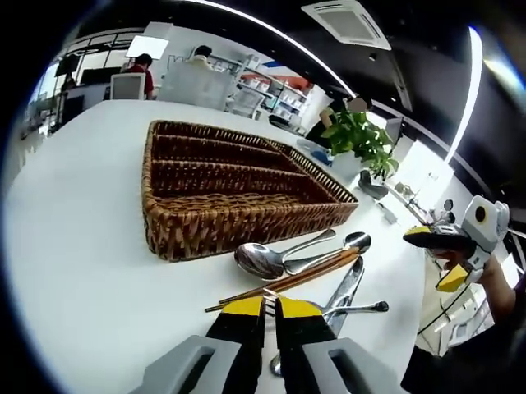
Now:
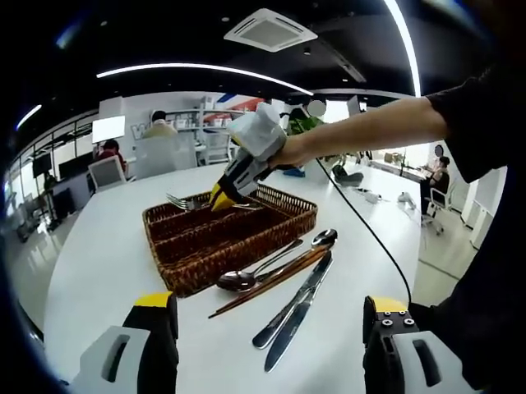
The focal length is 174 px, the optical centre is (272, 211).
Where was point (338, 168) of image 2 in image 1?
[366, 173]
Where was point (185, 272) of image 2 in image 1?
[191, 222]
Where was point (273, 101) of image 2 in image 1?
[315, 86]
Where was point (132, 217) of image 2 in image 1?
[136, 132]
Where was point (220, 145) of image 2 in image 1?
[248, 104]
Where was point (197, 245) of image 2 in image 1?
[210, 188]
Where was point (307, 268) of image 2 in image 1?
[341, 268]
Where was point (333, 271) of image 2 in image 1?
[363, 280]
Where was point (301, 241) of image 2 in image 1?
[333, 233]
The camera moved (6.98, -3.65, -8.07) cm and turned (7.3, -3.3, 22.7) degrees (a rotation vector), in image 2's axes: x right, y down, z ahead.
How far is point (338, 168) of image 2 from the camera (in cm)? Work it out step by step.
Same point in image 1: (366, 173)
Lens distortion: too large to triangulate
Depth by eye: about 78.4 cm
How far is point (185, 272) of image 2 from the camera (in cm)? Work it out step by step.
Same point in image 1: (191, 222)
Lens distortion: too large to triangulate
Depth by eye: about 18.7 cm
